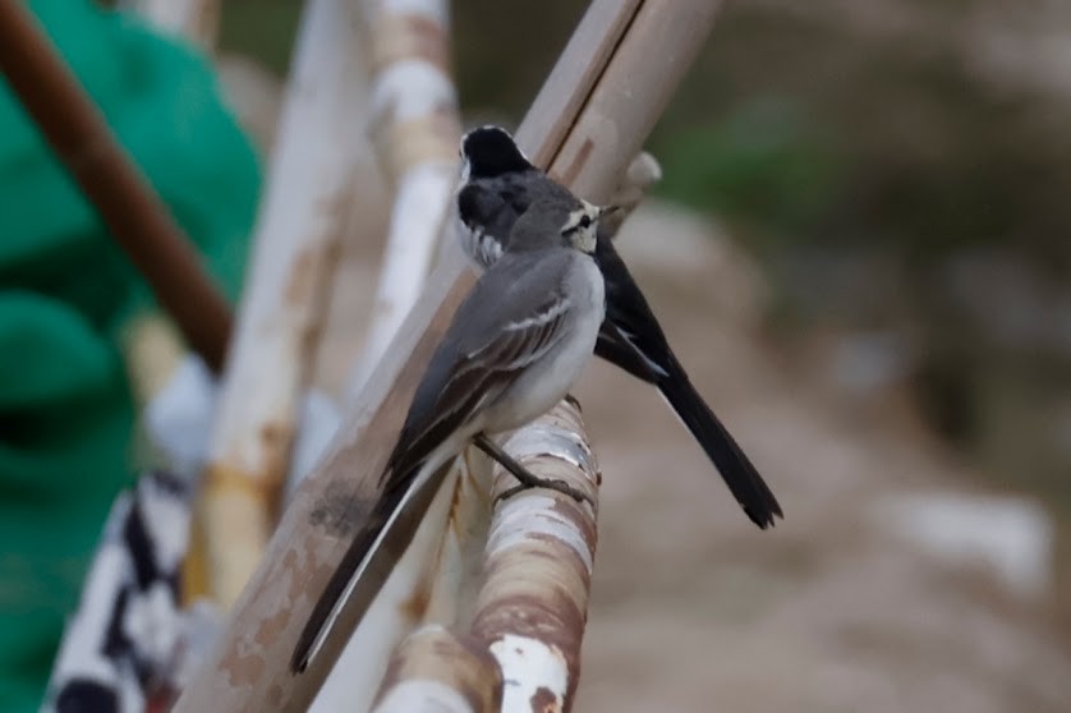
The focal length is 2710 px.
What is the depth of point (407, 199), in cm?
115.4
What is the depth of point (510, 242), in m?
0.850
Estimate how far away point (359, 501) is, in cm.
83.0
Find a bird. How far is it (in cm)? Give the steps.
Pixel: (482, 387)
Endpoints: (294, 671), (601, 207)
Apparent span = sqrt((601 - 294)^2 + (671 - 207)^2) = 556 px
Real span ≈ 17.0 cm
Depth = focal length * real span / apparent span = 2710 * 17.0 / 556 = 82.9 cm
